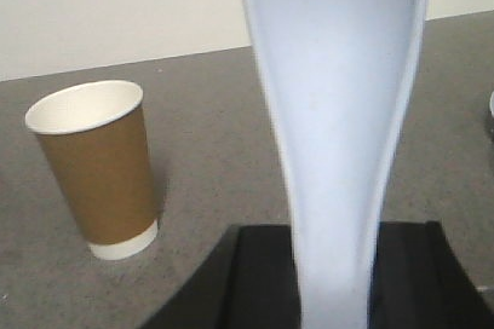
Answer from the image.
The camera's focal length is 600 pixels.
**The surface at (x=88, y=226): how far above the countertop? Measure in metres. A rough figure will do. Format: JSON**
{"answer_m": 0.03}

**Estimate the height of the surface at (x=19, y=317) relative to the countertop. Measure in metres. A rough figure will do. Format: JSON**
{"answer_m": 0.00}

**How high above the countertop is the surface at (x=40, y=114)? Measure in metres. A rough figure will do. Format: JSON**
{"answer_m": 0.12}

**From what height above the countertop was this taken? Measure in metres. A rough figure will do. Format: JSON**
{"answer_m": 0.32}

